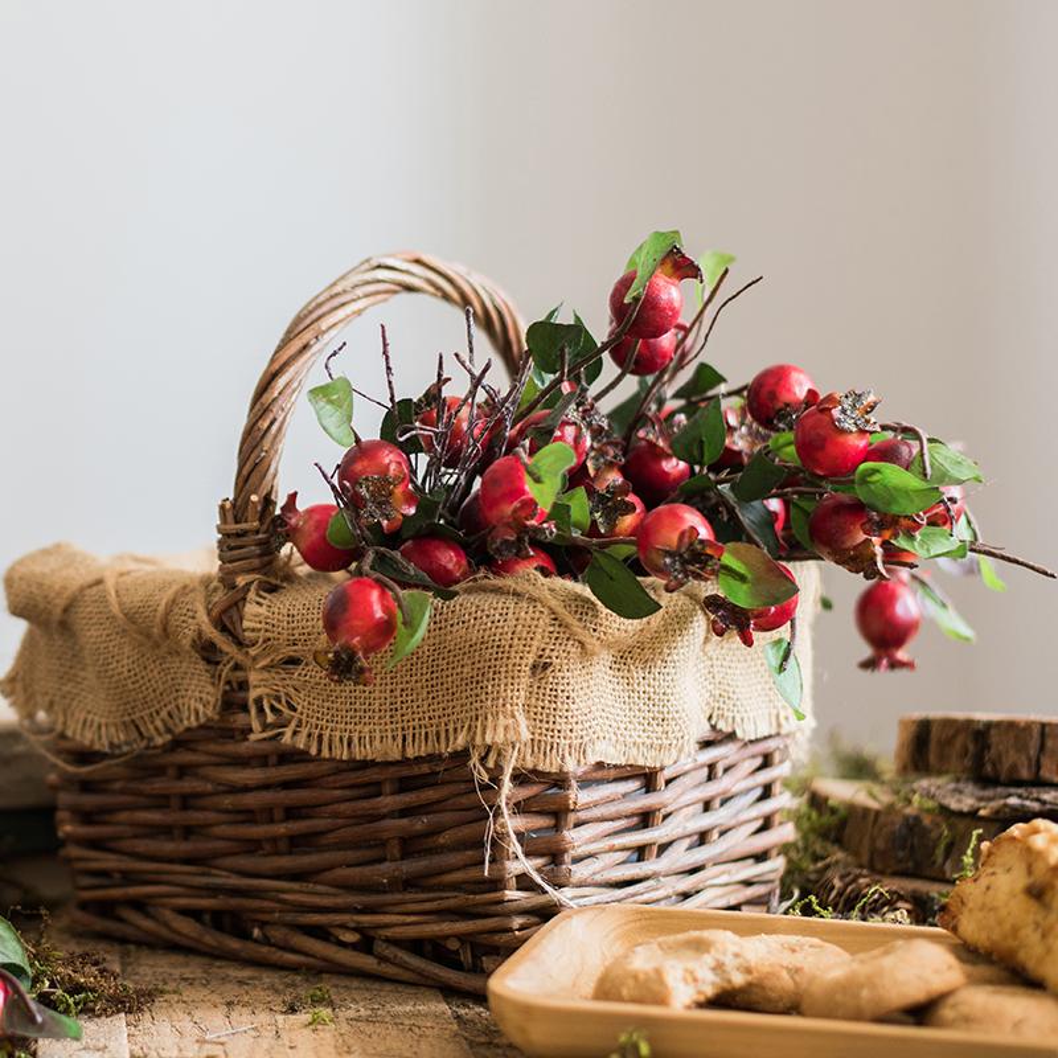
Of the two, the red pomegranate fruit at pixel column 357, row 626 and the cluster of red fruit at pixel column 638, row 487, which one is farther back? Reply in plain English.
the cluster of red fruit
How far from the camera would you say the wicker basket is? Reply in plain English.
Somewhere near 1.01 metres.
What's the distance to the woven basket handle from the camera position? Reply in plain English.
Depth: 1.03 metres.
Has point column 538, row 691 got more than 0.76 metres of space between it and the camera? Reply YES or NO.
YES
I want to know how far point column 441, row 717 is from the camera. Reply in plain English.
About 0.98 metres from the camera.
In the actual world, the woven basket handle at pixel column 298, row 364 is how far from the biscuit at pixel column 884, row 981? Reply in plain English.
Straight line: 0.41 metres.
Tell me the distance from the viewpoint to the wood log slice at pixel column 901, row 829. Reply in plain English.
That's 1.20 metres.
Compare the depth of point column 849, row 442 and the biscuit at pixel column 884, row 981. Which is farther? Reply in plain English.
Point column 849, row 442.
